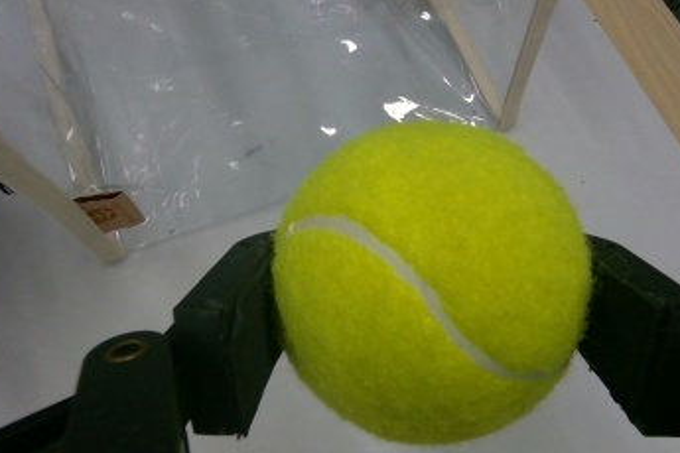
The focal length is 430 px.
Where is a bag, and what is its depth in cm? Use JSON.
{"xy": [215, 99], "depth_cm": 26.0}
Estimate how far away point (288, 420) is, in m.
0.207
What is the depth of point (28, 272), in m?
0.214
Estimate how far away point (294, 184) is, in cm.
24.7
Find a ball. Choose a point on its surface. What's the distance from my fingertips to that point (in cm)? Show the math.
Where the fingertips would meet: pixel (421, 259), depth ~ 11.2 cm
Ball: pixel (434, 284), depth ~ 6.4 cm
Ahead = object depth - fingertip depth = 6.4 - 11.2 = -4.8 cm
Right of the fingertips ~ -0.2 cm
Down from the fingertips ~ 0.1 cm
Distance = sqrt(ahead**2 + right**2 + down**2) = sqrt((-4.8)**2 + (-0.2)**2 + 0.1**2) = 4.8 cm
